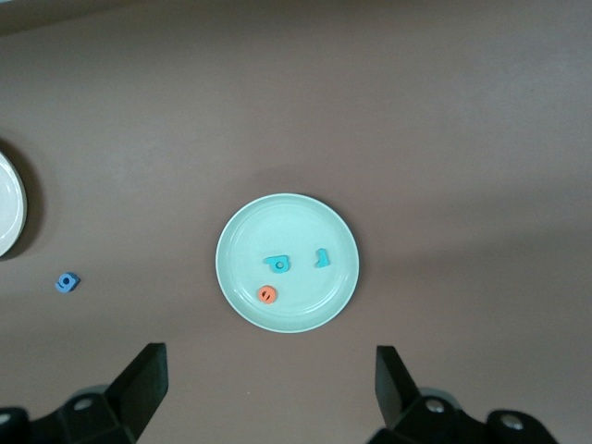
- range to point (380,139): 483 mm
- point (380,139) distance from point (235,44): 233 mm
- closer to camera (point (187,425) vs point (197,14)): point (197,14)
